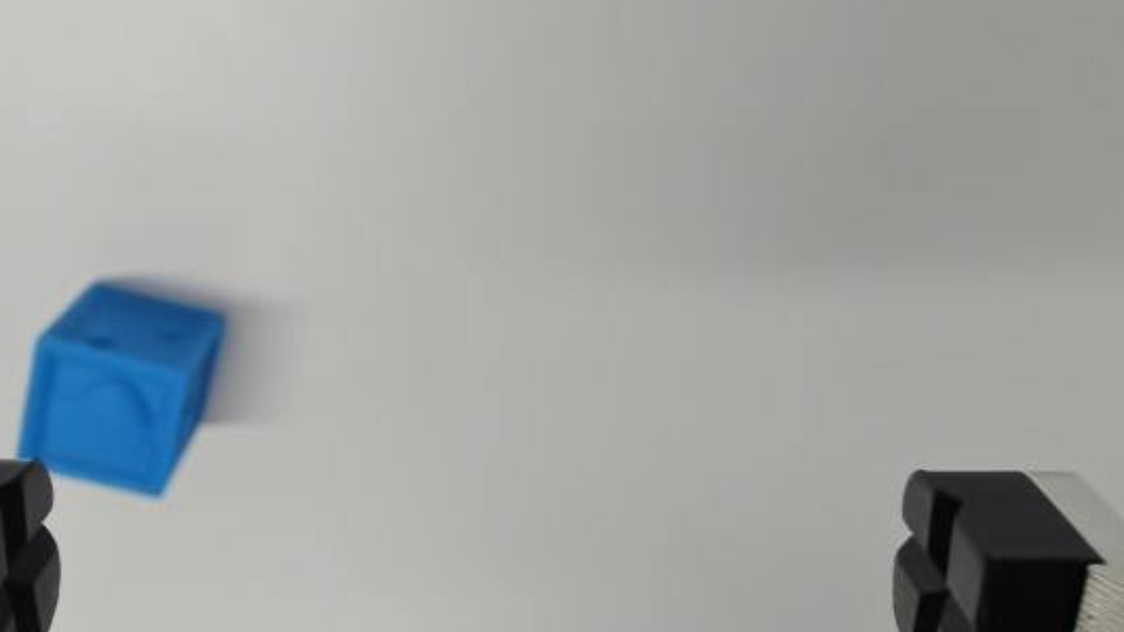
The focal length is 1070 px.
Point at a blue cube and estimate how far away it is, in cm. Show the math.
Pixel: (121, 388)
Opposite edges: (95, 484), (142, 291)
Apparent size = sqrt((142 - 95)**2 + (484 - 291)**2) = 199 px
Physical size ~ 7.5 cm
Distance = focal length * physical size / apparent size = 1070 * 7.5 / 199 = 40.3 cm
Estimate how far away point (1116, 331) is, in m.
0.433
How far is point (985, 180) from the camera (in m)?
0.413
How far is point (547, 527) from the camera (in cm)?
46.2
